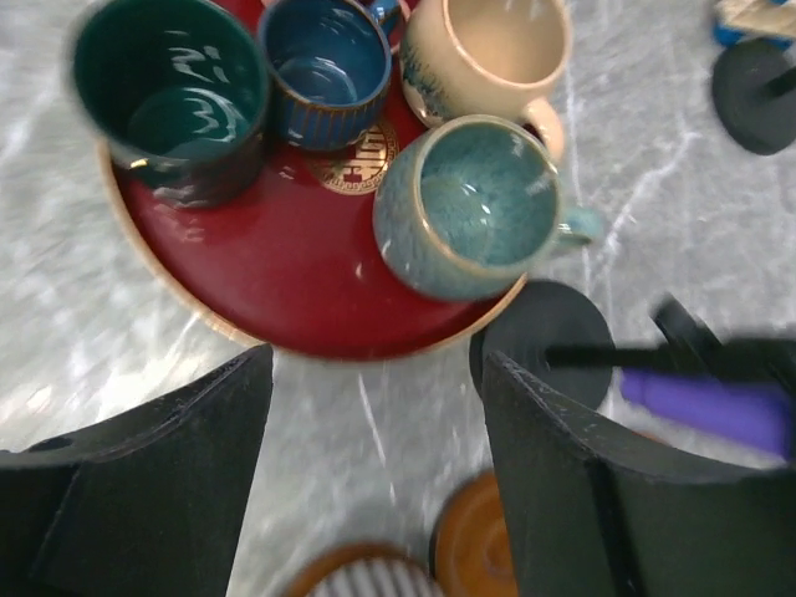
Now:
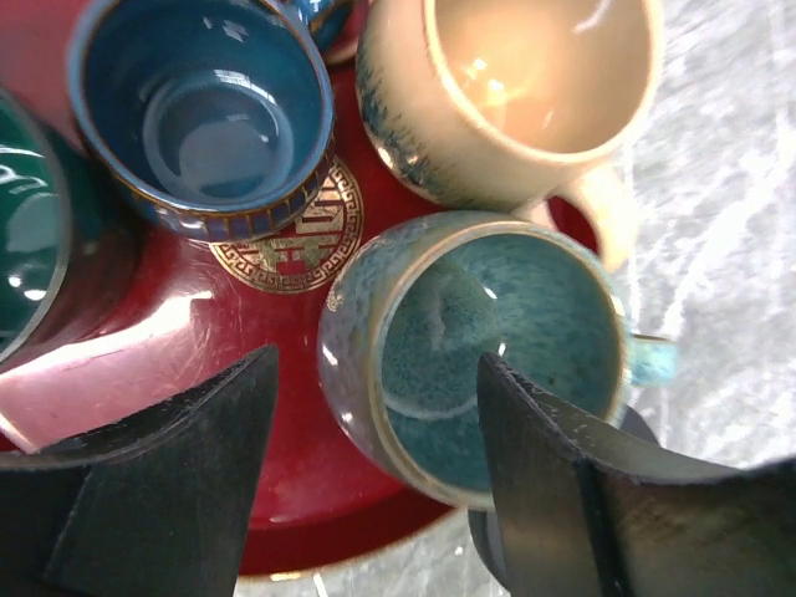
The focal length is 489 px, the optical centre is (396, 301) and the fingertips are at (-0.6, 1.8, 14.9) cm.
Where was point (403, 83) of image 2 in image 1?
[430, 45]
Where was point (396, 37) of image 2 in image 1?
[426, 20]
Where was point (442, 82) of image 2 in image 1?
[452, 39]
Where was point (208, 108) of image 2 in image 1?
[307, 79]
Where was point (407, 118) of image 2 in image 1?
[432, 66]
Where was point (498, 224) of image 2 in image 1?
[482, 118]
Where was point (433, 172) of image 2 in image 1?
[445, 100]
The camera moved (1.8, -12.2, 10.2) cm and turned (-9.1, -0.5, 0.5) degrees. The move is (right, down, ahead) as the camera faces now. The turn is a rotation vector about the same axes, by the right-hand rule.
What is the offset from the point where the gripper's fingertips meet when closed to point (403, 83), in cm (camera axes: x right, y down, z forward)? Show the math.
In image 1: (430, 45)
Lens distortion: small
Without the rotation = (430, 45) rotated by (9.1, 0.5, -0.5) degrees = (435, -65)
Disparity in y = -65 - 83 = -148 px
Pixels from centre = -65 - 301 = -366 px
Depth = (focal length · move down - pixels from centre · move ahead) / disparity = (489 · (-12.2) - (-366) · 10.2) / (-148) = (-5965.8 - (-3733.2)) / (-148) = -2232.6 / (-148) = 15.1 cm
Right of the camera = (x - centre x) · depth / focal length = (403 - 396) · 15.1 / 489 = 0.2 cm
Down from the camera = (y - centre y) · depth / focal length = (83 - 301) · 15.1 / 489 = -6.7 cm
Offset = (right, down, depth) - fingertips = (0.2, -6.7, 15.1) - (-0.6, 1.8, 14.9) = (0.8, -8.5, 0.2) cm
Would closing now pinch that exact spot? no
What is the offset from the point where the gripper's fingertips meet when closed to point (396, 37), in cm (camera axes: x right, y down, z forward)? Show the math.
In image 1: (426, 20)
Lens distortion: small
Without the rotation = (426, 20) rotated by (9.1, 0.5, -0.5) degrees = (431, -95)
Disparity in y = -95 - 37 = -132 px
Pixels from centre = -95 - 301 = -396 px
Depth = (focal length · move down - pixels from centre · move ahead) / disparity = (489 · (-12.2) - (-396) · 10.2) / (-132) = (-5965.8 - (-4039.2)) / (-132) = -1926.6 / (-132) = 14.6 cm
Right of the camera = (x - centre x) · depth / focal length = (396 - 396) · 14.6 / 489 = 0.0 cm
Down from the camera = (y - centre y) · depth / focal length = (37 - 301) · 14.6 / 489 = -7.9 cm
Offset = (right, down, depth) - fingertips = (0.0, -7.9, 14.6) - (-0.6, 1.8, 14.9) = (0.6, -9.7, -0.3) cm
Would closing now pinch that exact spot? no
